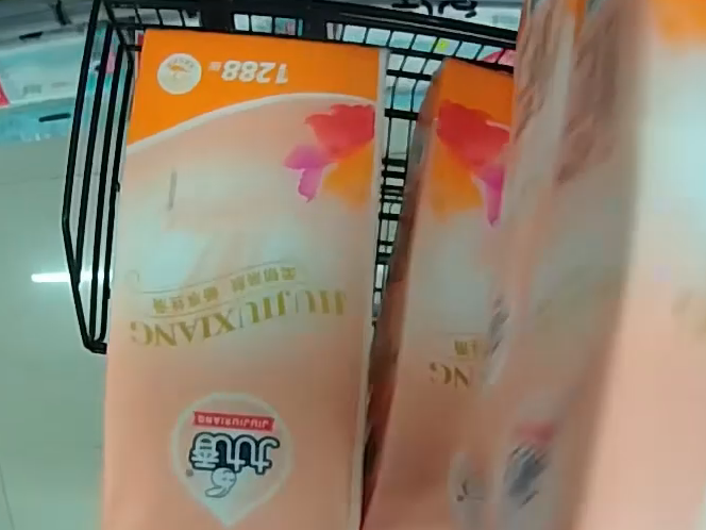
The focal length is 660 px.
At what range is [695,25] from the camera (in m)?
0.20

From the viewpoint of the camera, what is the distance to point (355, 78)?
15.41 inches

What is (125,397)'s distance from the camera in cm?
34.8

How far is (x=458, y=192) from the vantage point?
384mm

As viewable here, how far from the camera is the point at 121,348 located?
350mm

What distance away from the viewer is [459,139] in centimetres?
38.9

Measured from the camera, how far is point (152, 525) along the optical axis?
0.35m

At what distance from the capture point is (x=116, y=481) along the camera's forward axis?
346 millimetres

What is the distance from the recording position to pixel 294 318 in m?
0.36
